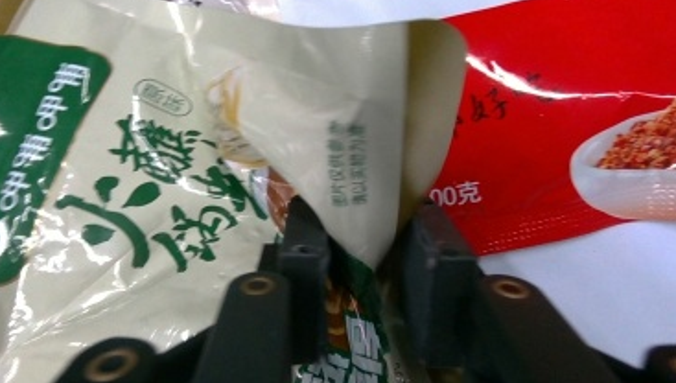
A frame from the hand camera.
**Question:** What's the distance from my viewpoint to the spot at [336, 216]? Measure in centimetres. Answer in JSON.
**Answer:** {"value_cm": 8.2}

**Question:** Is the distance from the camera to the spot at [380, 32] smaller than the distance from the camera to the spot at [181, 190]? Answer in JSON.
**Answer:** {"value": true}

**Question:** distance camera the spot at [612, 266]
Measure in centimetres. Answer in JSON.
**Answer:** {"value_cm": 10.6}

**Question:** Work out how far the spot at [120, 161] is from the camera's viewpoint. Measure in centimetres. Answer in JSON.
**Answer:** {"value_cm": 11.2}

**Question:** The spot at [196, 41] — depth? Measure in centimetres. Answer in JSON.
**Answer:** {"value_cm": 10.6}

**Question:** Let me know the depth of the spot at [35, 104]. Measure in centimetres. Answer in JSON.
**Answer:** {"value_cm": 11.6}

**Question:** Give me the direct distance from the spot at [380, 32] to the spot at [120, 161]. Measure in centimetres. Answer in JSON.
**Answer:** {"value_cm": 8.2}

